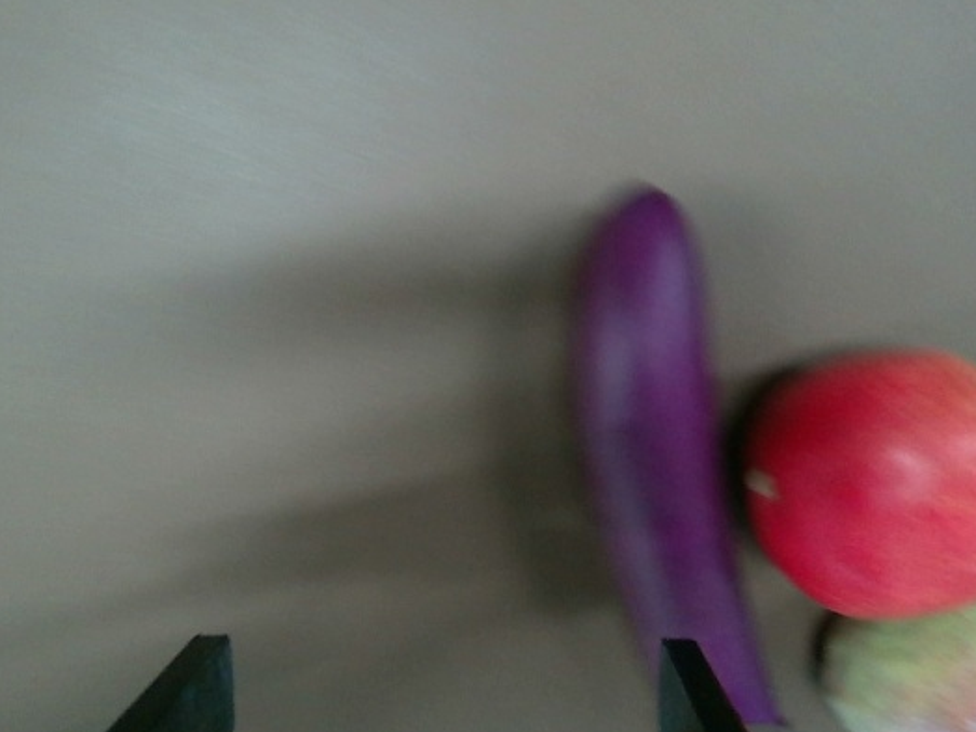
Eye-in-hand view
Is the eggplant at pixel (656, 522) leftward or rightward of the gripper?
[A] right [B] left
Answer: A
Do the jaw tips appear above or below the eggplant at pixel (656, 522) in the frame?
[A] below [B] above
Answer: A
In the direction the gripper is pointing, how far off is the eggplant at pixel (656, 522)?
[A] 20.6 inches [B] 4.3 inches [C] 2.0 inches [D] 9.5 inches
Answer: C
